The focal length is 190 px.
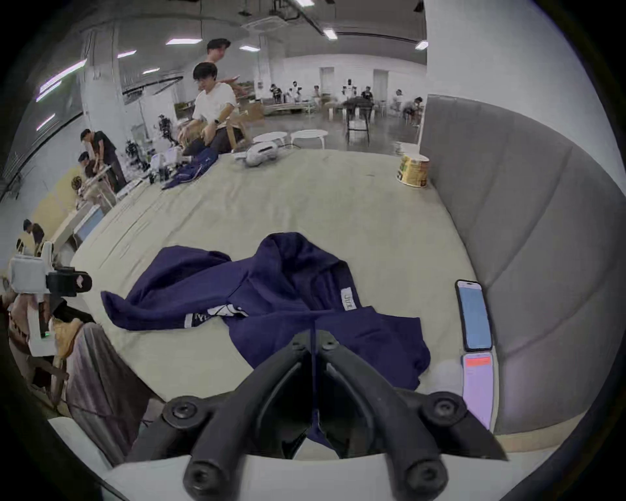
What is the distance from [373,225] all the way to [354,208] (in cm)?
8.7

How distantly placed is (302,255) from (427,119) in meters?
0.851

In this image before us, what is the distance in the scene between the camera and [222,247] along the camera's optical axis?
1.408ft

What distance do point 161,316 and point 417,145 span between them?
3.935m

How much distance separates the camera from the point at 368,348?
215 millimetres

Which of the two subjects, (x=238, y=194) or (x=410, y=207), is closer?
(x=410, y=207)

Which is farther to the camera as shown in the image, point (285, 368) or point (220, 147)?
point (220, 147)

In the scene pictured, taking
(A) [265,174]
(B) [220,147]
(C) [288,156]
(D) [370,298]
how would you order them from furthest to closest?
(B) [220,147] > (C) [288,156] > (A) [265,174] > (D) [370,298]

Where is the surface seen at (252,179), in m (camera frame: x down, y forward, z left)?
(-0.290, 0.688, 0.245)

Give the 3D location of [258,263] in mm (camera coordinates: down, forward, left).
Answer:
(21, 311, 94)

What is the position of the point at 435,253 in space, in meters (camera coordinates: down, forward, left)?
(0.005, 0.391, -0.299)

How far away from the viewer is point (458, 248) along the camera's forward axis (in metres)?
0.399

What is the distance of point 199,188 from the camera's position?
0.689 m

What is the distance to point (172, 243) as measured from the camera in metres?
0.454

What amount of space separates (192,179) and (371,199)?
2.736ft

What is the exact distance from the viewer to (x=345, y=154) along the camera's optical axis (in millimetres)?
845

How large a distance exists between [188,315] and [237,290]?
12.6 cm

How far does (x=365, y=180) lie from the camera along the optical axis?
635 millimetres

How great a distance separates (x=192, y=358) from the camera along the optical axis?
248mm

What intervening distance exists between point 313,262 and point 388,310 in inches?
6.58

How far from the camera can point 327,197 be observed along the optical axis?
0.557 meters

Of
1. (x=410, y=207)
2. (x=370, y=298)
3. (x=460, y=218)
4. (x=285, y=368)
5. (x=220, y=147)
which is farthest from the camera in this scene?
(x=220, y=147)

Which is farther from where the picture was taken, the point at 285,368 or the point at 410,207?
the point at 410,207
